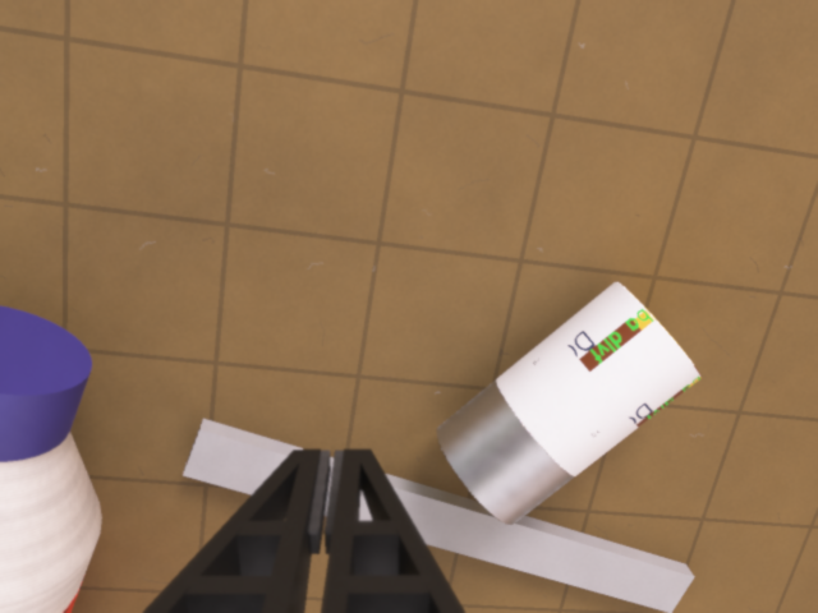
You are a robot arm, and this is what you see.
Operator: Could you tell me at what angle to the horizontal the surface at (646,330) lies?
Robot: 38°
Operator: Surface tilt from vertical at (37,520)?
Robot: 30°
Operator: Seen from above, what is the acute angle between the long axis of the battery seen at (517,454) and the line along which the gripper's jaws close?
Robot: 41°
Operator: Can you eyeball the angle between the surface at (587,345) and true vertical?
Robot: 29°
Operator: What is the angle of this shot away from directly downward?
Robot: 22°
